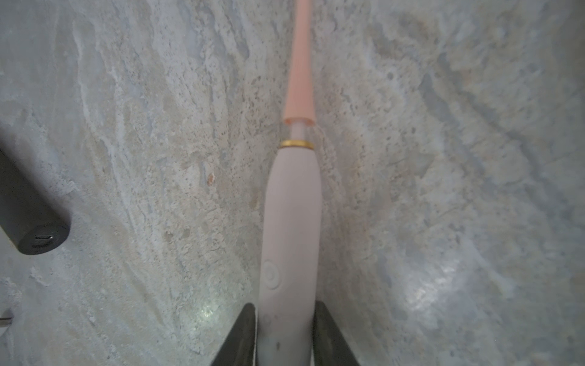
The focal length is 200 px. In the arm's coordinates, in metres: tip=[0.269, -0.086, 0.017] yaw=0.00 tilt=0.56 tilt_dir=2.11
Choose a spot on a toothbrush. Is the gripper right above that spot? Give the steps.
Toothbrush: at (291, 324)
Spot straight below the gripper: (284, 311)
Gap right in the picture ≈ 0.009 m
Gap up in the picture ≈ 0.006 m, ignoring height (the point only appears below the landing spot because of the viewpoint)
Picture right, in the arm's axes = (cos(yaw), sin(yaw)) = (cos(0.00), sin(0.00)) = (1.000, 0.000)
Picture up, in the arm's axes = (-sin(yaw), cos(yaw)) = (0.000, 1.000)
Move = gap right × picture right + gap up × picture up = 0.009 × (1.000, 0.000) + 0.006 × (0.000, 1.000) = (0.009, 0.006) m
New position = tip + move = (0.269, -0.086) + (0.009, 0.006) = (0.278, -0.080) m
Distance to move = √(0.009² + 0.006²) = 0.011 m
Lined up (within 0.02 m)? 0.011 < 0.02, so yes
